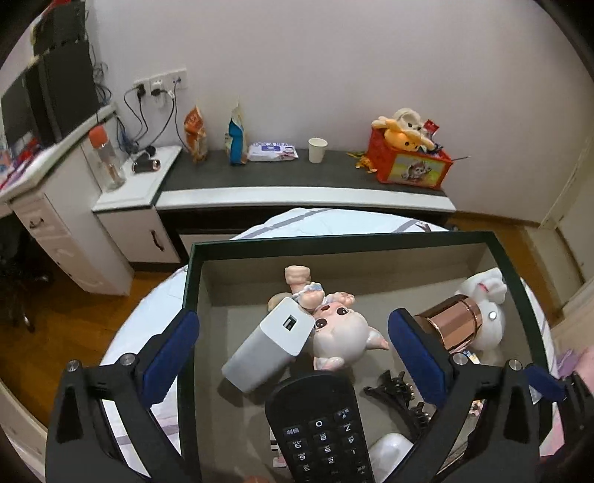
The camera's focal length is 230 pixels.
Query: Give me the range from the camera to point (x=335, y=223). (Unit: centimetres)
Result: 24.4 centimetres.
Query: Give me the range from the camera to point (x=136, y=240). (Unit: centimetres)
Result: 79.0 centimetres.
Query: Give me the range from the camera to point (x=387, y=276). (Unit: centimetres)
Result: 19.0 centimetres.
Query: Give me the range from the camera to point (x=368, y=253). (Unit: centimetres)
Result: 16.7 centimetres.
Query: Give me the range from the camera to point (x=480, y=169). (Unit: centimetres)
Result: 103.3 centimetres.
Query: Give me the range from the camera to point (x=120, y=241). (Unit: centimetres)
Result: 78.0 centimetres.
